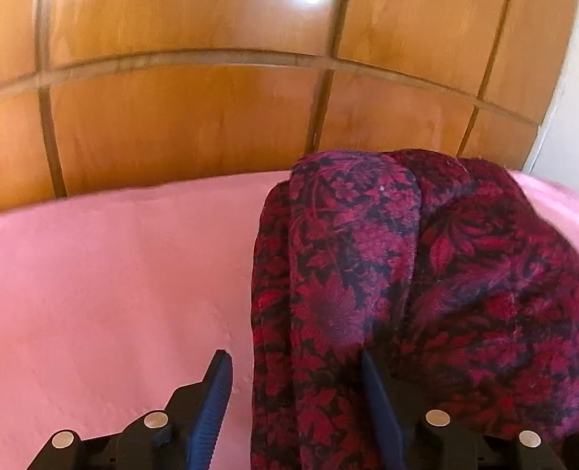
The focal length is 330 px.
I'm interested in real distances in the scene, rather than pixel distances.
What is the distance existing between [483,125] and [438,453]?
2.585 ft

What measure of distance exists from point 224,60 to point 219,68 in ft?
0.04

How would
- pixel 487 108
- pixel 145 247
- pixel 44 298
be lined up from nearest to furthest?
pixel 44 298 → pixel 145 247 → pixel 487 108

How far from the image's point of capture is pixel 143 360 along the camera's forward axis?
17.5 centimetres

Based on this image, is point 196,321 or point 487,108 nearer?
point 196,321

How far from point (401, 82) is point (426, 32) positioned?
0.11 metres

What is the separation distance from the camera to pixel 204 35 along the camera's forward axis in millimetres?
347

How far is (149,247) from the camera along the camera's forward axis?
269 millimetres

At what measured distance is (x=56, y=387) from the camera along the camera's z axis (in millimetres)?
146

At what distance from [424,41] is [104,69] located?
19.56 inches

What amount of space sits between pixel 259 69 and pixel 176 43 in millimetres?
120

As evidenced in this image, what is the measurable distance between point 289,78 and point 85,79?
276 millimetres

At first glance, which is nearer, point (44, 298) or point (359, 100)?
point (44, 298)

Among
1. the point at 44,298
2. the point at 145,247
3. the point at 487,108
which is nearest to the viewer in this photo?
the point at 44,298

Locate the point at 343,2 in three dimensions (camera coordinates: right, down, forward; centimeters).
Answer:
(7.5, -34.1, 38.1)

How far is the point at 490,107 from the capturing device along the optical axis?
2.029 ft

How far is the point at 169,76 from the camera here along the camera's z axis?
1.179 feet

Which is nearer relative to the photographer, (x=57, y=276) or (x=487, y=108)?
(x=57, y=276)

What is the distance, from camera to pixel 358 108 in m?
0.50

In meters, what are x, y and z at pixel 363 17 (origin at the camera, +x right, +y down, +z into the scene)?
(0.108, -0.335, 0.406)

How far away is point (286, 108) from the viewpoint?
18.05 inches

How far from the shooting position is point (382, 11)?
40.9cm

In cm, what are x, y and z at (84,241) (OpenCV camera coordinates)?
(-19.6, 0.0, 26.8)
